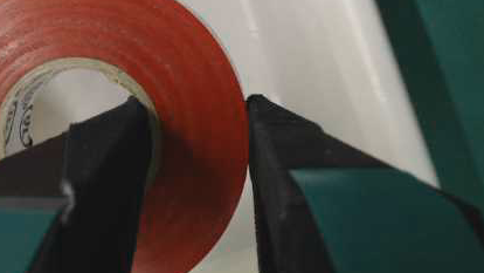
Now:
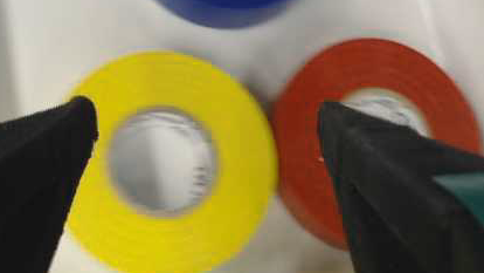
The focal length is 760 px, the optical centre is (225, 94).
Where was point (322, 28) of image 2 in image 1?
hidden
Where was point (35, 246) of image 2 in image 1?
on the gripper
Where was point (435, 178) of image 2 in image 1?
on the gripper
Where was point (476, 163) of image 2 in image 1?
on the gripper
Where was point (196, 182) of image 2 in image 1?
out of view
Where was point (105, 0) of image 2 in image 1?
out of view
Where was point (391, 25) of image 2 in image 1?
out of view
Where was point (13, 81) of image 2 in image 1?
out of view
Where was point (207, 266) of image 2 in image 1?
out of view
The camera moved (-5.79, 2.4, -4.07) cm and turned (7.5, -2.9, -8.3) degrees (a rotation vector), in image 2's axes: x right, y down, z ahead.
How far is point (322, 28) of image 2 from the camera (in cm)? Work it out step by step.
In image 1: hidden, so can't triangulate
Depth ≈ 29.1 cm
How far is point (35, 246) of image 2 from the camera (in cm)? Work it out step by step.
In image 1: it moves with the camera, so can't triangulate
Depth ≈ 12.6 cm
